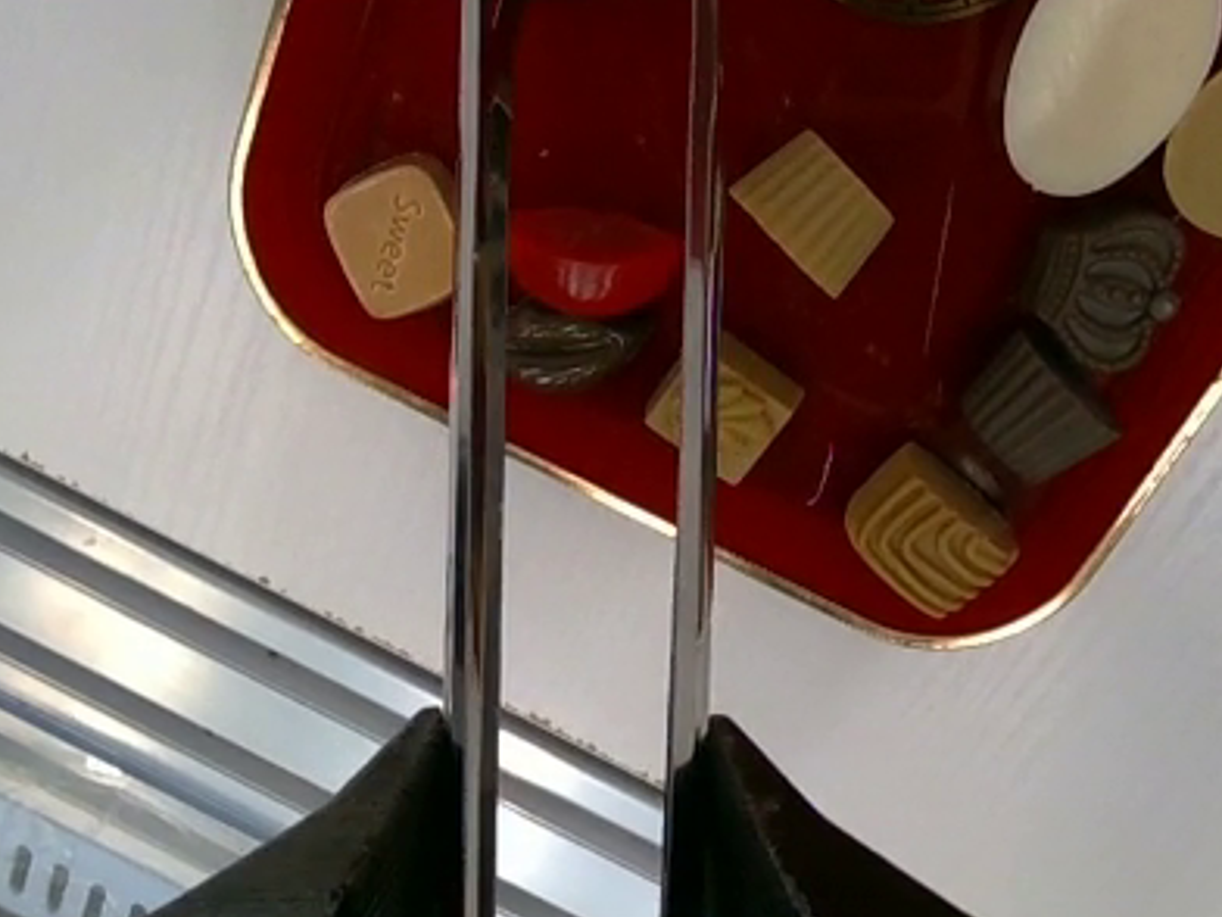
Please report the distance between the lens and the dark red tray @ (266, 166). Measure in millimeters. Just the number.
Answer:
215
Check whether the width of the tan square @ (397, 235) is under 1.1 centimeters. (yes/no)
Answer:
no
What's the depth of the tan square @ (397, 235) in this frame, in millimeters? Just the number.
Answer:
220
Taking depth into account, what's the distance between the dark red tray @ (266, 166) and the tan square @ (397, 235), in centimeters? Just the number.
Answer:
2.5
